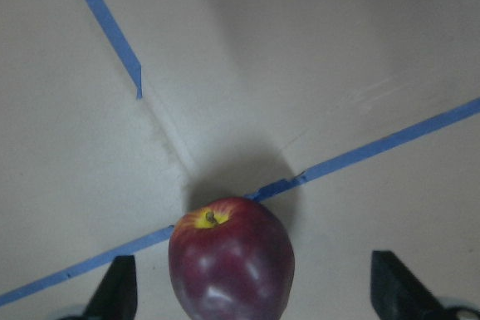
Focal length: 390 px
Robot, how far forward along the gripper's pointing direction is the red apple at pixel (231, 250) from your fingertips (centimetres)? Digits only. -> 4.4
